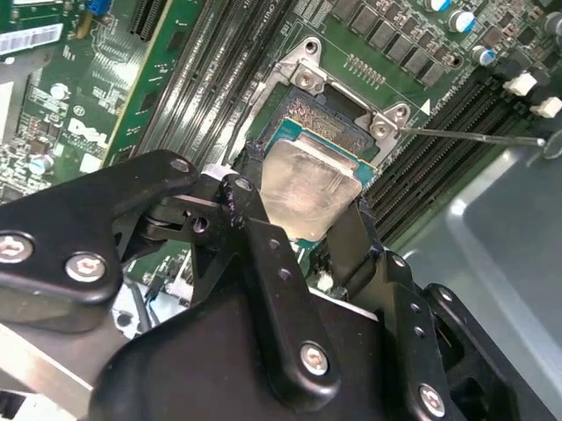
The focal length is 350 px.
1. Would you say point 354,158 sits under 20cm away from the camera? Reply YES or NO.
YES
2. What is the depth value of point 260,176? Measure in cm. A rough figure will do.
Approximately 13cm.
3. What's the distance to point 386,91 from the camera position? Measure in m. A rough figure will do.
About 0.17m.
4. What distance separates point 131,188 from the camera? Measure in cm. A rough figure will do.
About 8cm.
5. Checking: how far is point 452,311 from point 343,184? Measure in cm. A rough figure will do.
Around 6cm.
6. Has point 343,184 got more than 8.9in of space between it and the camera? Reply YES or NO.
NO
